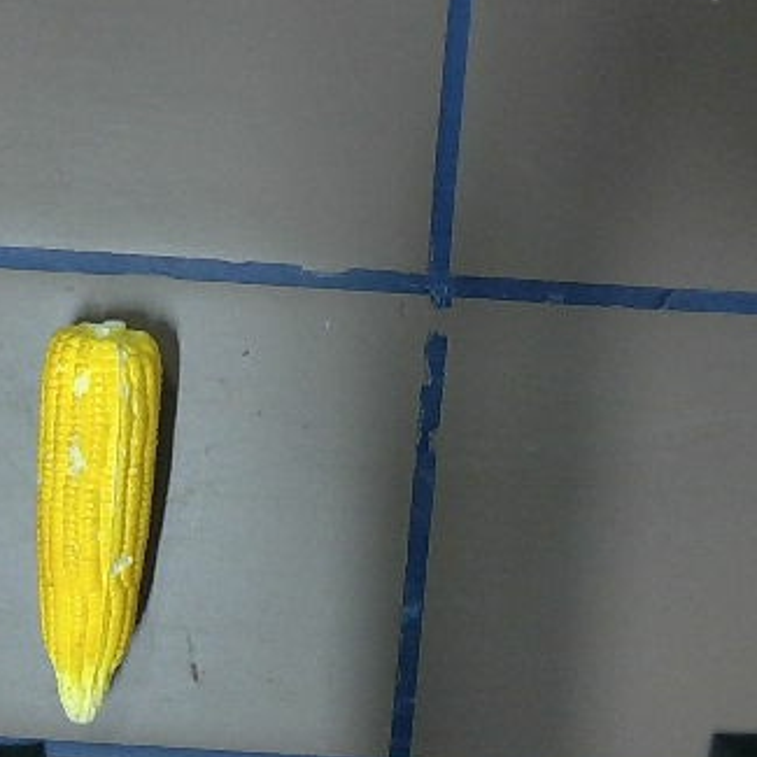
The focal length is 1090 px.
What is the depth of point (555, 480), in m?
0.493
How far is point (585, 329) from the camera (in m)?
0.481
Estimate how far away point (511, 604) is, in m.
0.503
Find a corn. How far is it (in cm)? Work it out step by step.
Location: (98, 515)
Edge pixels: (81, 723), (105, 323)
Span in the image = √((105 - 81)² + (723 - 323)²) = 401 px
Real span ≈ 17.8 cm
Depth = focal length · real span / span in the image = 1090 · 17.8 / 401 = 48.4 cm
